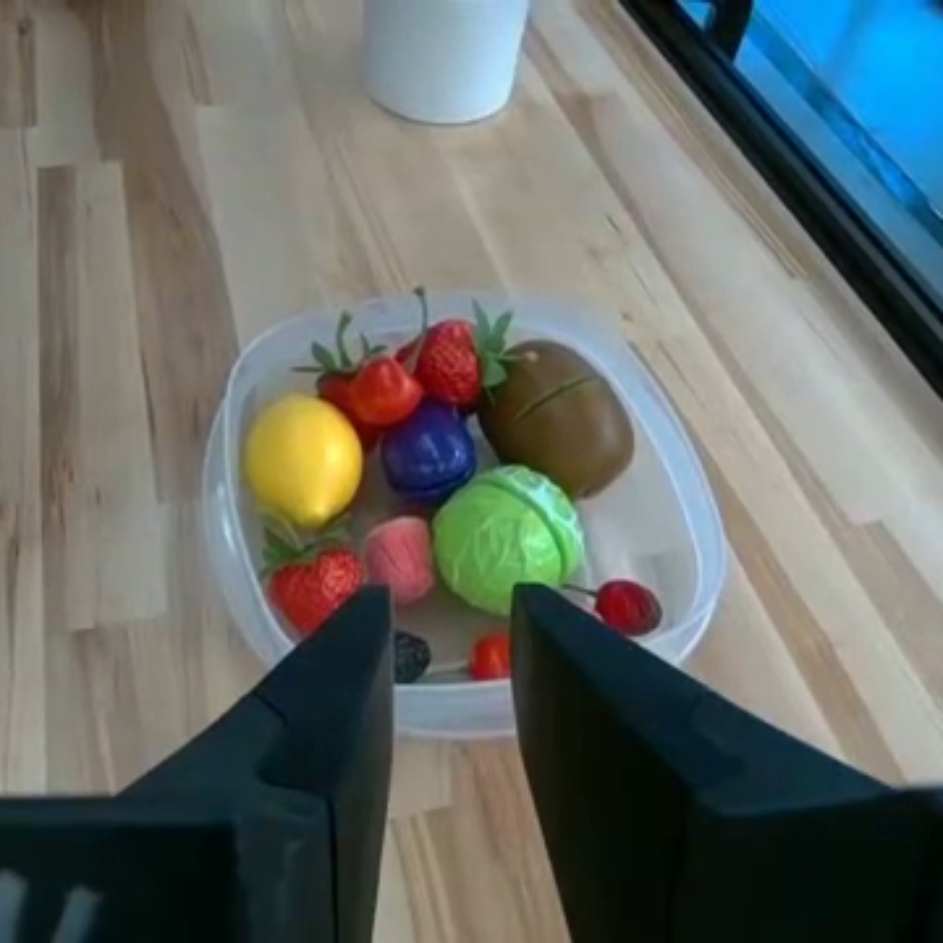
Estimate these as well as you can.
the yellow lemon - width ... 0.046 m
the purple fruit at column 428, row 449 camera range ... 0.313 m
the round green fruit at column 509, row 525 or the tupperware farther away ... The tupperware
